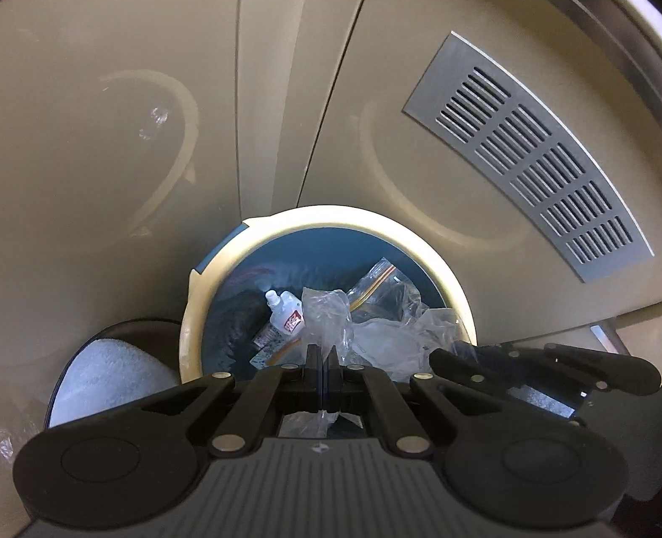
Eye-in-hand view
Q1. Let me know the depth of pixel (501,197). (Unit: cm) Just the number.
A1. 22.8

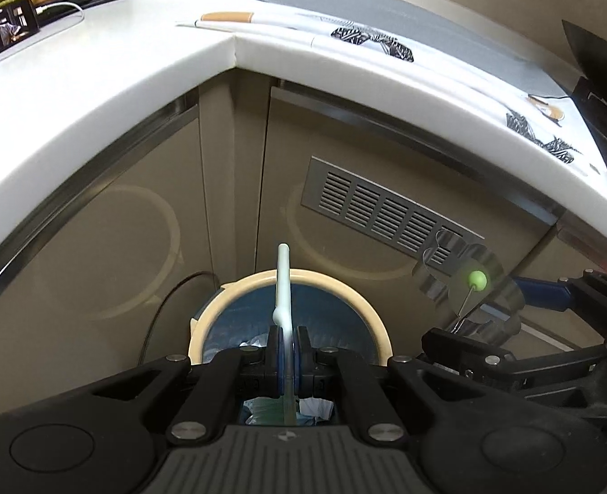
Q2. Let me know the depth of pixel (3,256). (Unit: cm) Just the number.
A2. 15.7

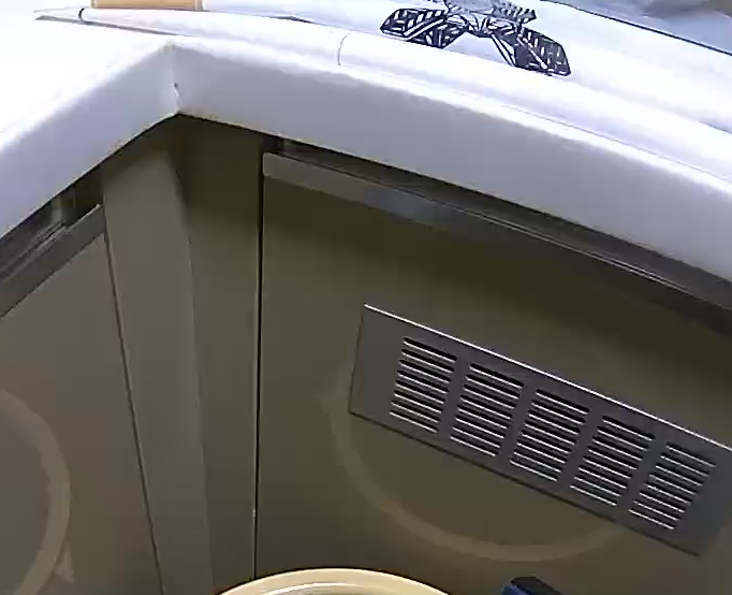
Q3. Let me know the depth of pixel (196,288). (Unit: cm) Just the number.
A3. 46.0

